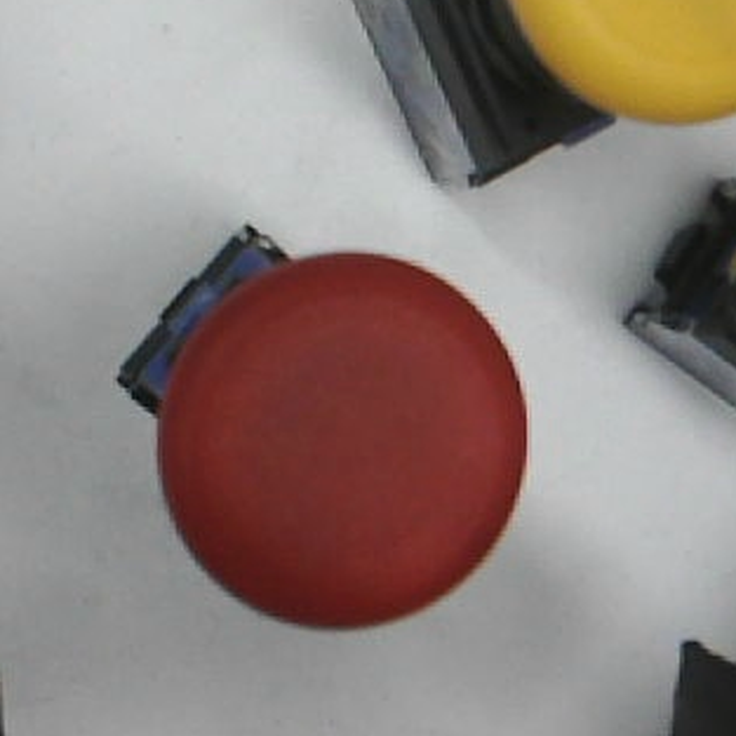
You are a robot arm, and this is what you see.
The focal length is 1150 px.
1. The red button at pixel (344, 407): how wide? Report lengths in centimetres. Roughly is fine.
4
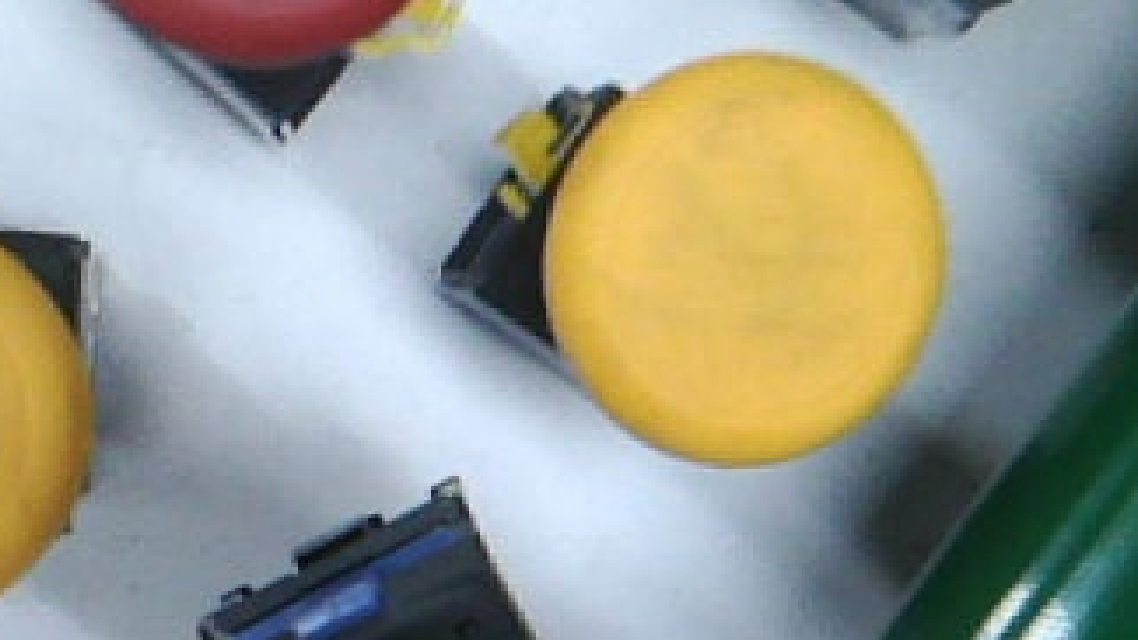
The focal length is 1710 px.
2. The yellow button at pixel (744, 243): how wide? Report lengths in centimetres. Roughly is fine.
4
